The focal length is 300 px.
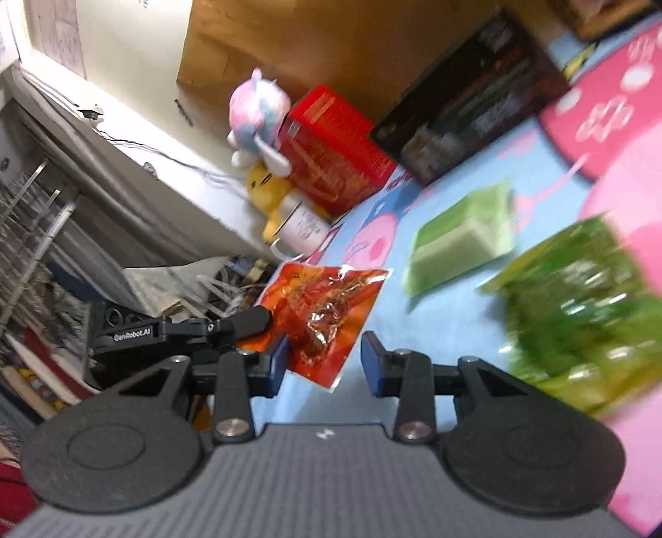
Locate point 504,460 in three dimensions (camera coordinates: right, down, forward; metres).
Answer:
(0.034, 0.036, 0.041)

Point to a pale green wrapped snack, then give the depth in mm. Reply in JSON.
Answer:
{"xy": [459, 240], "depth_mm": 158}

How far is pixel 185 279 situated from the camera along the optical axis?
2.959 feet

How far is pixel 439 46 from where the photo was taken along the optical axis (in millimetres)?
335

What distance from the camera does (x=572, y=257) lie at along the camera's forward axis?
0.089m

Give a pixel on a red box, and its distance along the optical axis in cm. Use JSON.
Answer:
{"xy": [331, 152], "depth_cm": 46.7}

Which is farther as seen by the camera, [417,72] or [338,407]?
[417,72]

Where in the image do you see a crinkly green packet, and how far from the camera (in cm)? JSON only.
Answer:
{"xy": [579, 306], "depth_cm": 7.8}

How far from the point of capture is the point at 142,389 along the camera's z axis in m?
0.069

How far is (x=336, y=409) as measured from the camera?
19.8 cm

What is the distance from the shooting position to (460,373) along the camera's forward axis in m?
0.081

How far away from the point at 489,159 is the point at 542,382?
7.63 inches

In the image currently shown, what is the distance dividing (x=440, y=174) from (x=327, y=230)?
342mm

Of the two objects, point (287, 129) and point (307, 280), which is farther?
point (287, 129)

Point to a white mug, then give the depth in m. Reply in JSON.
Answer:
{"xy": [299, 228], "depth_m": 0.586}

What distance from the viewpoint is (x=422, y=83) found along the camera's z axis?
8.65 inches

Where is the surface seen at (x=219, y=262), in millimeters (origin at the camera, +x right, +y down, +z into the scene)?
(-346, -13, 1001)

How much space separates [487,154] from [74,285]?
2.070 meters

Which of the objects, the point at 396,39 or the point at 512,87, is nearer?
the point at 512,87

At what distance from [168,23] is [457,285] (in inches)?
30.53

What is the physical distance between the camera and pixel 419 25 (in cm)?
31.7
